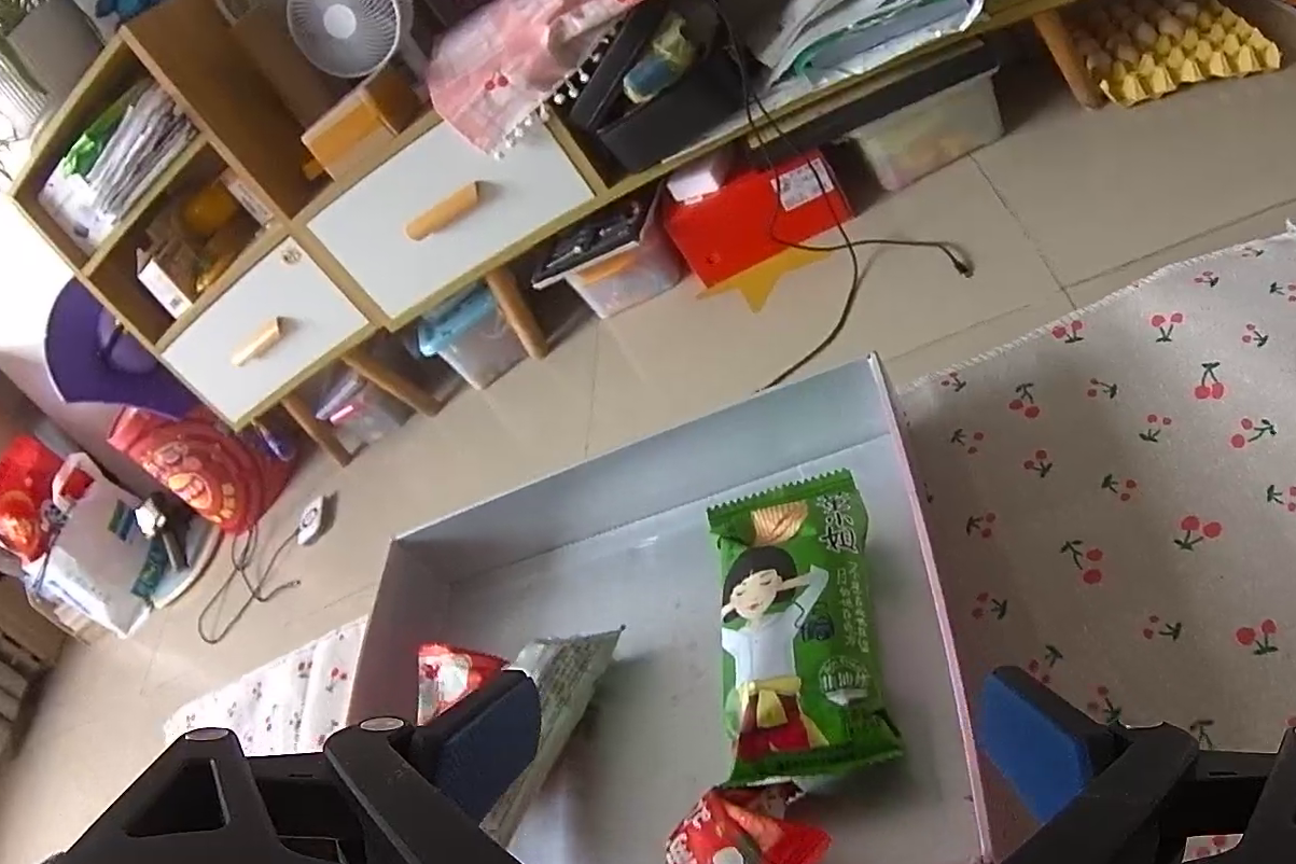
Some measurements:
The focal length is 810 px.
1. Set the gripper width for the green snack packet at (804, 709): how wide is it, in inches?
1.9
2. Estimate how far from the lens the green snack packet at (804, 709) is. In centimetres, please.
22.7
